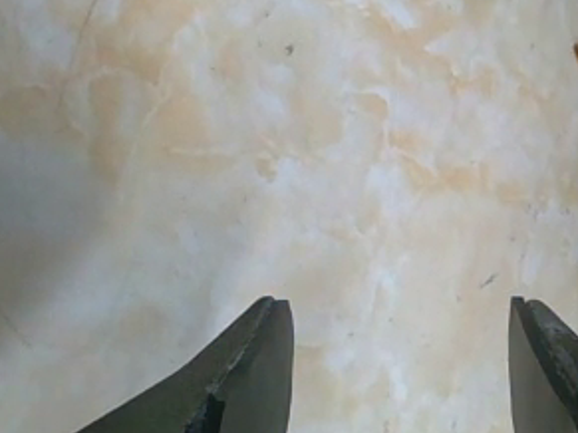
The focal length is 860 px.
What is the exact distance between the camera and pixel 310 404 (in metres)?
0.22

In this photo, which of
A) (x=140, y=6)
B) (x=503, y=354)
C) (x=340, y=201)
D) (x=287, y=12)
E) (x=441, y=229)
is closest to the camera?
(x=140, y=6)

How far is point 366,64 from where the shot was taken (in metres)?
0.23

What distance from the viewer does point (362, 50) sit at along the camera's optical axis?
229mm

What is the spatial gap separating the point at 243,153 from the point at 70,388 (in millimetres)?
63

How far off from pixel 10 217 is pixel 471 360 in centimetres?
17.2

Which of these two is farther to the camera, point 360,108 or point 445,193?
point 445,193

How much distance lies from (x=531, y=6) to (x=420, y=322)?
0.405 ft

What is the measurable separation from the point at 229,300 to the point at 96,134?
0.168ft

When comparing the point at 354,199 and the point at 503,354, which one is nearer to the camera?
the point at 354,199

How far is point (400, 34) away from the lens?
0.24m

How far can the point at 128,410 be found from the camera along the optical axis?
9.8 cm

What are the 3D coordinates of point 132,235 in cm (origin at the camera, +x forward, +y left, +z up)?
(17.8, 3.1, -0.4)

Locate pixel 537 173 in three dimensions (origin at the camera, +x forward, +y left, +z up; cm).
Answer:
(31.0, -9.2, 1.6)

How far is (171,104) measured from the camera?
183mm

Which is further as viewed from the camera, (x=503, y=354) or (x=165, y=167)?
(x=503, y=354)

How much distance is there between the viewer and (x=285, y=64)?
20.8 cm

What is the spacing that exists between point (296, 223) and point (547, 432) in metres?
0.12

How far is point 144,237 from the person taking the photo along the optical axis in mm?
181

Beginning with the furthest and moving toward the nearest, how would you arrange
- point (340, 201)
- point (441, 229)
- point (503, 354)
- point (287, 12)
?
point (503, 354), point (441, 229), point (340, 201), point (287, 12)

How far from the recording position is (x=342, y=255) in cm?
22.8

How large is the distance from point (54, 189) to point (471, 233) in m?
0.15

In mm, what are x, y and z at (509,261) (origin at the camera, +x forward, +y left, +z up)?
(298, -79, -16)
